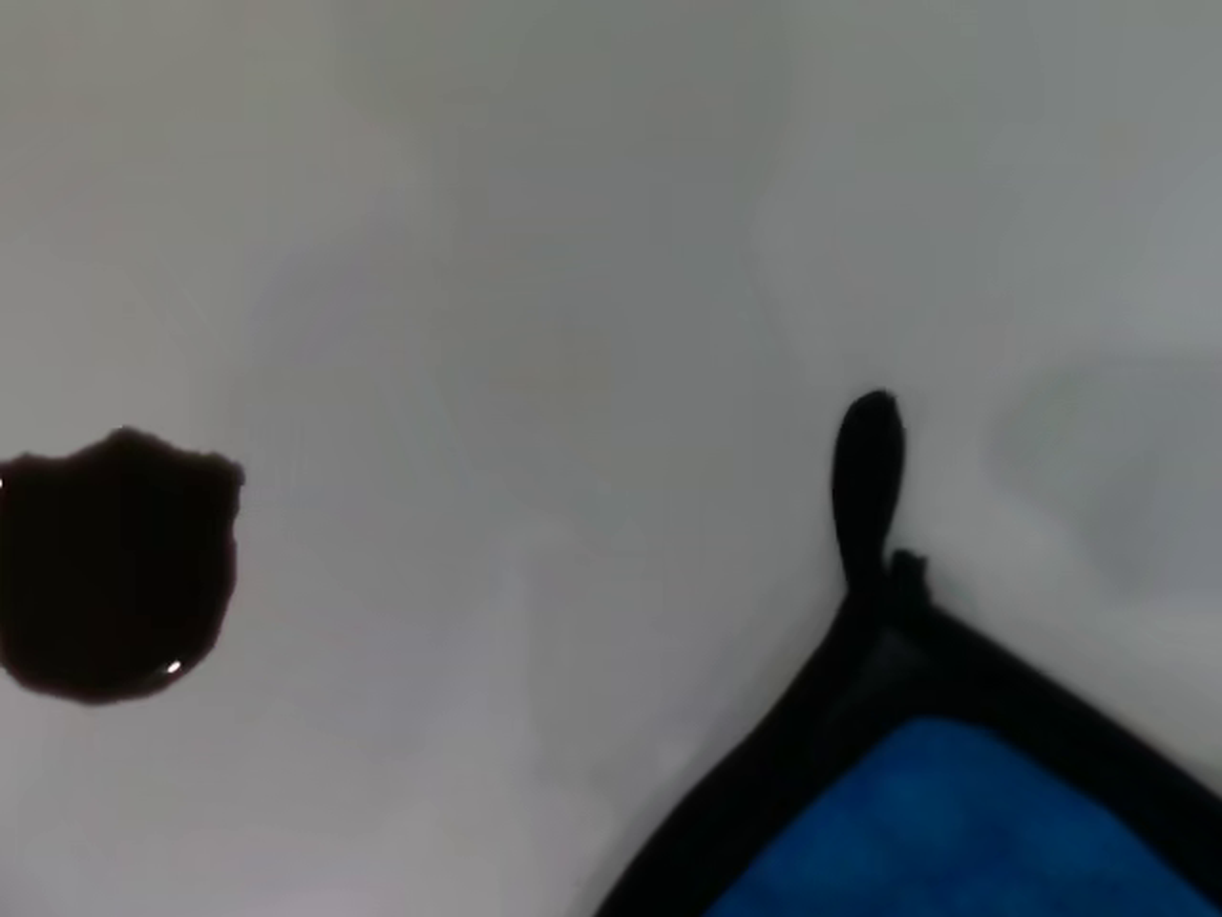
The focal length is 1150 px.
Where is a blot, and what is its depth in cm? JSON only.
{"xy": [115, 564], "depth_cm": 24.7}
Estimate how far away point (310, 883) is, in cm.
23.4
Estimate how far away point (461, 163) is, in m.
0.26
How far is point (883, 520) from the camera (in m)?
0.24
